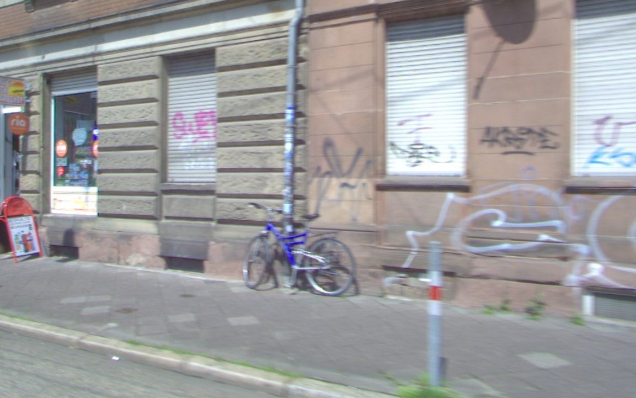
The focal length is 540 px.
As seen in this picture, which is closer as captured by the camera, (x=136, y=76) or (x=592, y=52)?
(x=592, y=52)

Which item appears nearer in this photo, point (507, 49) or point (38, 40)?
point (507, 49)

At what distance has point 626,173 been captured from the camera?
6.04m

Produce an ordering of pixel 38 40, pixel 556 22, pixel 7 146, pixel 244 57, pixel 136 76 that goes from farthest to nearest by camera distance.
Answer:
pixel 7 146
pixel 38 40
pixel 136 76
pixel 244 57
pixel 556 22

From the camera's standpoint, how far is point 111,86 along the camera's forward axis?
883cm

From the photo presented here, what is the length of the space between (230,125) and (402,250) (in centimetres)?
300

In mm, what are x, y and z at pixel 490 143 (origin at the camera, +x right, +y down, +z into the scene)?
(1936, -604, 6318)

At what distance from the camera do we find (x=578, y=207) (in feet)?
19.8

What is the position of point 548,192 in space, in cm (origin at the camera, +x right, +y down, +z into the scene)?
(246, -8, 610)

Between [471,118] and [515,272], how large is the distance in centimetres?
173

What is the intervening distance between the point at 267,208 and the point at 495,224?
2.85 metres

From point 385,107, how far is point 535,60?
1780 millimetres

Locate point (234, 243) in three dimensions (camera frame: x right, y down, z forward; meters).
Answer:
(-1.22, 0.62, 7.79)

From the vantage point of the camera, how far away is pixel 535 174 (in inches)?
242

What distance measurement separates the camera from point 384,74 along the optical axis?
6.95 m

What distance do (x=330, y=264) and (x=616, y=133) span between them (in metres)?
3.42

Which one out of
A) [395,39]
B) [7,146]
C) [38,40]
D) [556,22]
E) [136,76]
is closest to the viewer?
[556,22]

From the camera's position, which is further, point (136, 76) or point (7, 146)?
point (7, 146)

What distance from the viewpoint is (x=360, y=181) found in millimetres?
7005

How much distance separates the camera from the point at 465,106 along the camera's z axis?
21.9 ft

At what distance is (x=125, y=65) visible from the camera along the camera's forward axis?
8.66m

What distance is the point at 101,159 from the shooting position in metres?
8.94

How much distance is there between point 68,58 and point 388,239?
6546mm
